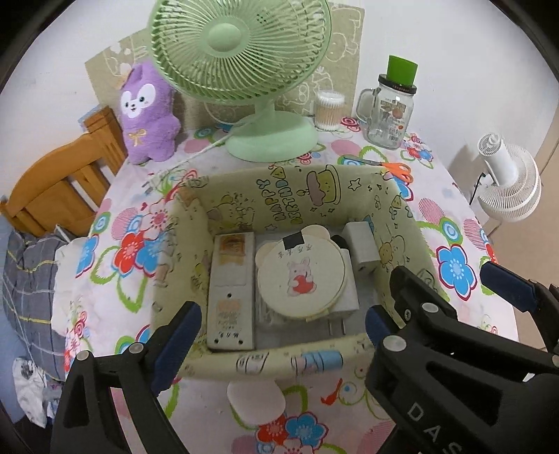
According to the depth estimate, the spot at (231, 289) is 196 mm from the camera.
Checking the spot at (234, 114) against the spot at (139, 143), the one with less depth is the spot at (139, 143).
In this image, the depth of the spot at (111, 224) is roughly 282 mm.
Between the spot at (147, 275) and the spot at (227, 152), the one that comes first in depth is the spot at (147, 275).
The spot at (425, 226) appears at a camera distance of 261 mm.
